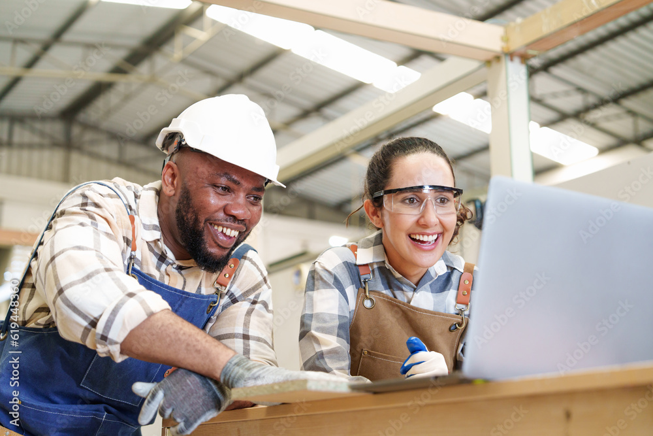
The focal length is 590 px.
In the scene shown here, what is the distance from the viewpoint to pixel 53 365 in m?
1.57

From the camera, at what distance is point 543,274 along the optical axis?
2.91ft

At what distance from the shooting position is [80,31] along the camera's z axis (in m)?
9.15

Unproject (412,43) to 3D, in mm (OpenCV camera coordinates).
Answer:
(371, -753, 2537)

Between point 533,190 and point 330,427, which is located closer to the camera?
point 533,190

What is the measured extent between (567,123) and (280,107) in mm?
4816

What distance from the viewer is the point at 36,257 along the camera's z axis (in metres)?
1.57

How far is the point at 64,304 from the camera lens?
1271 mm

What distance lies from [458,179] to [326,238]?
4048 millimetres

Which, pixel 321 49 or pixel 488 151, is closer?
pixel 321 49

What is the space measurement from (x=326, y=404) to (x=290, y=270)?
2882 mm

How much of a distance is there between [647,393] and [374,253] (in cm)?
120

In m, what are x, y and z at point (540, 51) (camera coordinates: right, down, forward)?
(0.95, -0.73, 2.60)

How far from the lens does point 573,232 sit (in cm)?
92

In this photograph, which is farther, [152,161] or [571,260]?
[152,161]

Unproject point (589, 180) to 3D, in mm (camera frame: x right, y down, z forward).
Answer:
(1084, -153, 2422)

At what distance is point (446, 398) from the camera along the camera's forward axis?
899mm

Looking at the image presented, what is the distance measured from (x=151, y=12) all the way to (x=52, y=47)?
6.25ft

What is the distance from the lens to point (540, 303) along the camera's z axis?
34.9 inches

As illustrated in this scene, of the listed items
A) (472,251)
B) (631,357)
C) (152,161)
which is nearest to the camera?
(631,357)

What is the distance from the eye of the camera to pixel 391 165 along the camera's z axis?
77.9 inches

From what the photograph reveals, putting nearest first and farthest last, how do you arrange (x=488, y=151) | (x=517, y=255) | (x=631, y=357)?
(x=517, y=255)
(x=631, y=357)
(x=488, y=151)

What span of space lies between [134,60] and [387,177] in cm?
971
